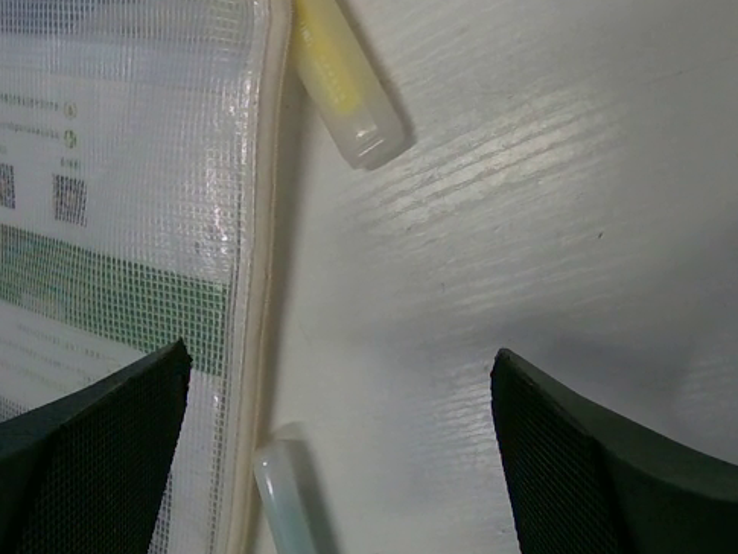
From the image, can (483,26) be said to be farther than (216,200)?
No

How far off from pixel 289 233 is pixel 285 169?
24 millimetres

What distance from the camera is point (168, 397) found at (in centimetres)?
13.4

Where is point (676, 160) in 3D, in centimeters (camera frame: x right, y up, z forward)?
(8.9, 3.4, 17.3)

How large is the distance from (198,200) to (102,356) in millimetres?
92

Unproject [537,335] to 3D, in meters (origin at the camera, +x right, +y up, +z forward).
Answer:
(0.055, -0.019, 0.195)

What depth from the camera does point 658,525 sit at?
66mm

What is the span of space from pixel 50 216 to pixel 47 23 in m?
0.080

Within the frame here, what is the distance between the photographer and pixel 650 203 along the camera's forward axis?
177 millimetres

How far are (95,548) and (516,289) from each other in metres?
0.142

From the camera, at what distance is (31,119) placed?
0.832 feet

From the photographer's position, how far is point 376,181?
21.1 cm

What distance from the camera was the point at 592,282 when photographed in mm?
186

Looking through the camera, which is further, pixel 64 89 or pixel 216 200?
pixel 64 89

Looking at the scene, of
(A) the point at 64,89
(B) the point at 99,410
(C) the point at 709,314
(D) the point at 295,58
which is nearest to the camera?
(B) the point at 99,410

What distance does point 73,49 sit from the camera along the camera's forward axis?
0.238m

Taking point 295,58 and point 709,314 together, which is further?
point 295,58

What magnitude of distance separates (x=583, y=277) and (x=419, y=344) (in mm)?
60

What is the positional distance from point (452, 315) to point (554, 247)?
0.134ft

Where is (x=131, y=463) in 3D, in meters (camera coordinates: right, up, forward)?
(-0.046, -0.036, 0.113)

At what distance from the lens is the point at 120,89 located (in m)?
0.231

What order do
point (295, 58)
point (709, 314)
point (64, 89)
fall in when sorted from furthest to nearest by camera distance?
point (64, 89), point (295, 58), point (709, 314)

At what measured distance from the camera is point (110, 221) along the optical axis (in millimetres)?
244
